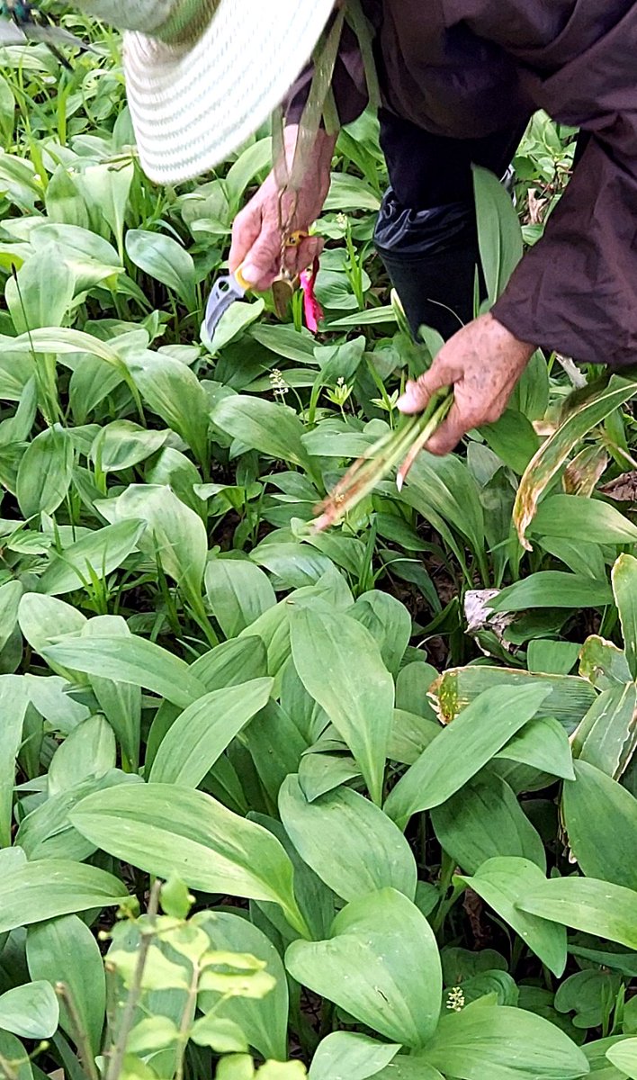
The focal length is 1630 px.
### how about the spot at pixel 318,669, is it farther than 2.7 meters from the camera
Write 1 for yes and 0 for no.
0

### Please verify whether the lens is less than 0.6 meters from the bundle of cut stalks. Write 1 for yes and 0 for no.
0

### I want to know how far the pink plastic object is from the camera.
~1.56 meters.

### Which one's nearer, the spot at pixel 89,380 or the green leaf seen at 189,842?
The green leaf seen at 189,842.

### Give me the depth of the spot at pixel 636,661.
~1.28 meters.

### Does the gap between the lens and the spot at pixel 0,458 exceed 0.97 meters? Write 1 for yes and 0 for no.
1

